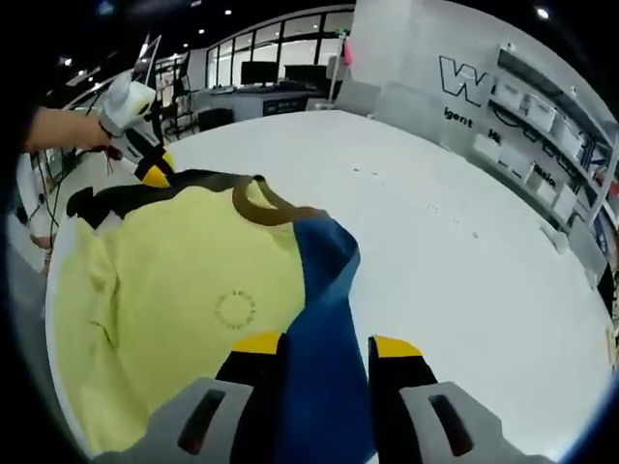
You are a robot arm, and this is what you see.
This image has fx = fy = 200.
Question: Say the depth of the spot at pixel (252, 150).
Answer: From the lens, the spot at pixel (252, 150) is about 368 mm away.

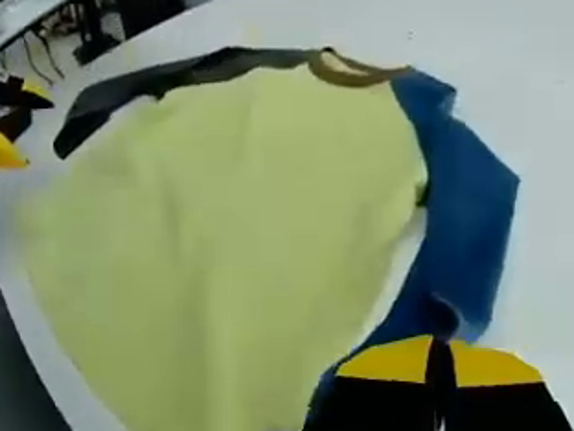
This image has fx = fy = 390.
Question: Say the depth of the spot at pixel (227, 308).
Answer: From the lens, the spot at pixel (227, 308) is about 251 mm away.

